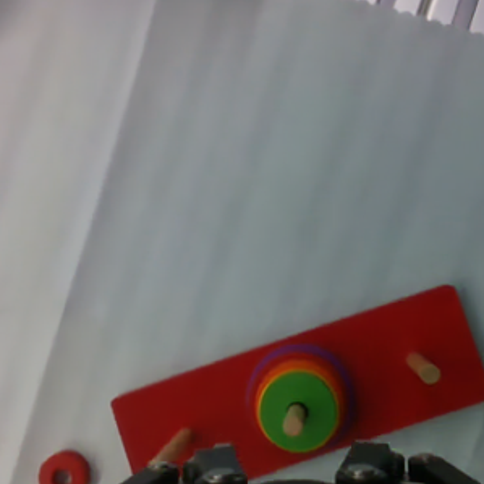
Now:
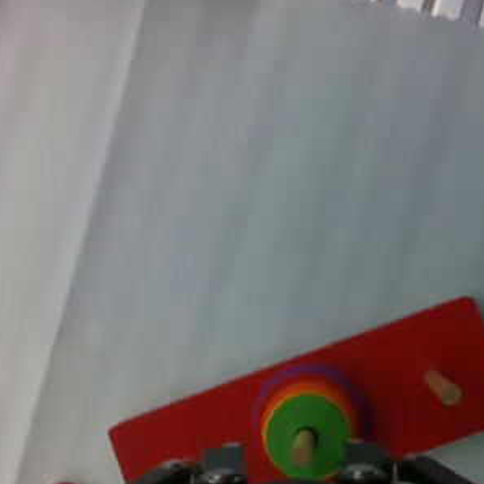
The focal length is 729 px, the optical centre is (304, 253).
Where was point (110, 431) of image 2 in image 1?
[113, 402]
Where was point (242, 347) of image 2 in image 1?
[238, 326]
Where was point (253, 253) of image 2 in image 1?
[251, 239]
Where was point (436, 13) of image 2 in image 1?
[430, 18]
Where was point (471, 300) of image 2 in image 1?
[452, 288]
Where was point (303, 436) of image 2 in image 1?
[294, 410]
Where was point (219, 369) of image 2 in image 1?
[216, 347]
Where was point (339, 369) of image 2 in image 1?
[328, 349]
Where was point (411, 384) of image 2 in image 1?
[395, 365]
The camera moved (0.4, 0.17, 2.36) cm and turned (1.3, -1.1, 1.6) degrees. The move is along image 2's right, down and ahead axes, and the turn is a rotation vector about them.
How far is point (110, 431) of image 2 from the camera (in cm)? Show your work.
Match in image 1: (113, 402)
Lens distortion: small
With the camera's turn undone = (113, 402) rotated by (-1.3, 1.1, -1.6) degrees = (131, 424)
Parallax in x = 131 - 110 = 21 px
Pixels from centre = 131 - 304 = -173 px
Depth = (focal length * move right - pixels from centre * move ahead) / parallax = (729 * 0.4 - (-173) * 2.36) / 21 = (291.6 - (-408.28)) / 21 = 699.88 / 21 = 33.3 cm
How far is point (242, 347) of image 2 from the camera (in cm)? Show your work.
Match in image 1: (238, 326)
Lens distortion: small
With the camera's turn undone = (238, 326) rotated by (-1.3, 1.1, -1.6) degrees = (254, 344)
Parallax in x = 254 - 242 = 12 px
Pixels from centre = 254 - 304 = -50 px
Depth = (focal length * move right - pixels from centre * move ahead) / parallax = (729 * 0.4 - (-50) * 2.36) / 12 = (291.6 - (-118)) / 12 = 409.6 / 12 = 34.1 cm
